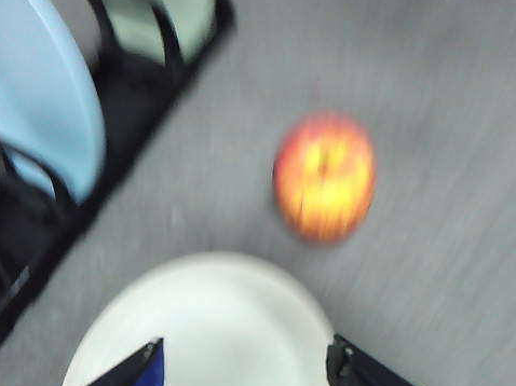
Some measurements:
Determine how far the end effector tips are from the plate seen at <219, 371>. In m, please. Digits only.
0.220
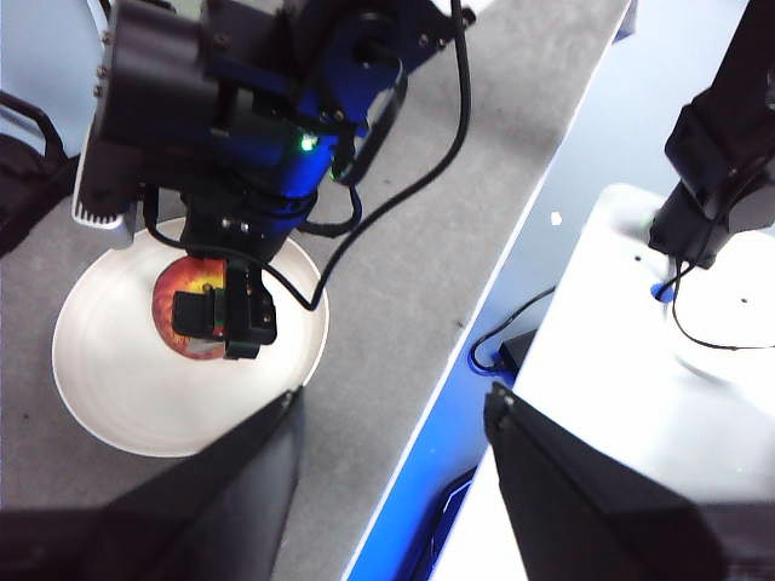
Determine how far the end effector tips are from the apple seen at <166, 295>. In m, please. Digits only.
0.276
